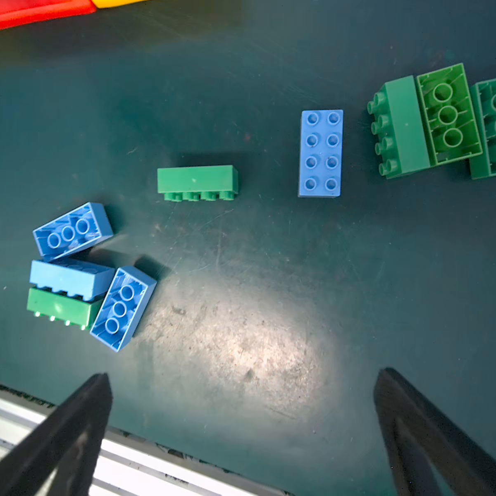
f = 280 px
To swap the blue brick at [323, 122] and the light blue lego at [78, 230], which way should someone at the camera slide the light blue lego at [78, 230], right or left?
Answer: Right
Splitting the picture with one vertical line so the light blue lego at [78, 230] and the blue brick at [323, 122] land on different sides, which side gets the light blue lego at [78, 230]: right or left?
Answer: Left
